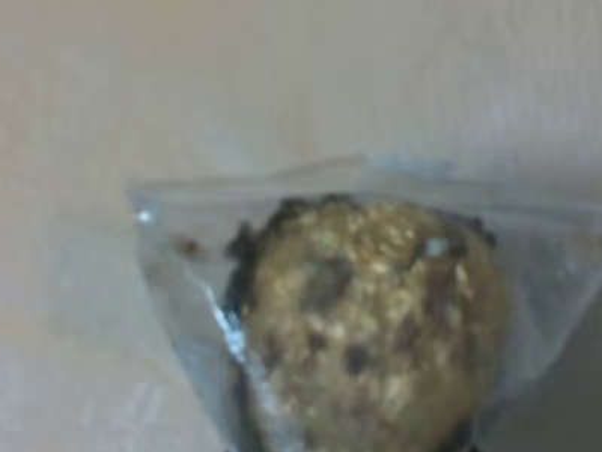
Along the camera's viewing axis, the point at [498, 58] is 20 cm out.
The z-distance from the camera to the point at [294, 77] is 20 cm.
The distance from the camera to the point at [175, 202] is 21 cm.
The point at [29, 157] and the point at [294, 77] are 6 cm apart.
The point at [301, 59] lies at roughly 20 cm from the camera.
